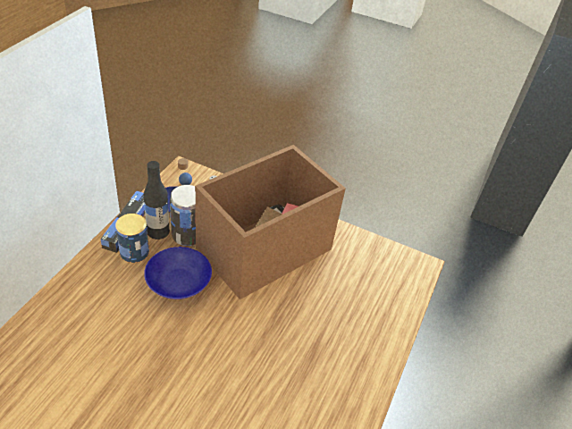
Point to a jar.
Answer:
(183,214)

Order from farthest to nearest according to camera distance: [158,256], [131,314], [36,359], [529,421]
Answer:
1. [529,421]
2. [158,256]
3. [131,314]
4. [36,359]

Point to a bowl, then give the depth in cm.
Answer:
(178,273), 142.6 cm

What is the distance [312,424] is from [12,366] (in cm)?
64.7

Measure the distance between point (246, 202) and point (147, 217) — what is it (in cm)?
25.9

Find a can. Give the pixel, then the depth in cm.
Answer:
(132, 238), 137.3 cm

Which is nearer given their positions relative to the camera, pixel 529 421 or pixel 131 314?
pixel 131 314

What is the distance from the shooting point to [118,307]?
4.389 ft

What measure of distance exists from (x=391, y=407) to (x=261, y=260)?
92.7 cm

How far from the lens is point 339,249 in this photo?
1545mm

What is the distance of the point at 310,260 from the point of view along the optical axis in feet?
4.93

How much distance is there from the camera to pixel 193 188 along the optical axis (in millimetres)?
1446

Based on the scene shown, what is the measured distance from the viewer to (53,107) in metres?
1.57

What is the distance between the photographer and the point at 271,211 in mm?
1479

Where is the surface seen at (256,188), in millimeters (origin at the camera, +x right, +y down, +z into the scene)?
(-75, -68, 1486)

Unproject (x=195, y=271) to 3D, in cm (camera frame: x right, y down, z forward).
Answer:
(-22.8, 14.3, 143.2)

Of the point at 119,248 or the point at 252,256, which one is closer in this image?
the point at 252,256

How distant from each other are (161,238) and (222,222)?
282 mm

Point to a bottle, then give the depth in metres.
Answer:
[155,204], 1.416 metres

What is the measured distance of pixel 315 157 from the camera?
290.6cm

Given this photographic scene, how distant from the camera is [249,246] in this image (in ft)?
4.18
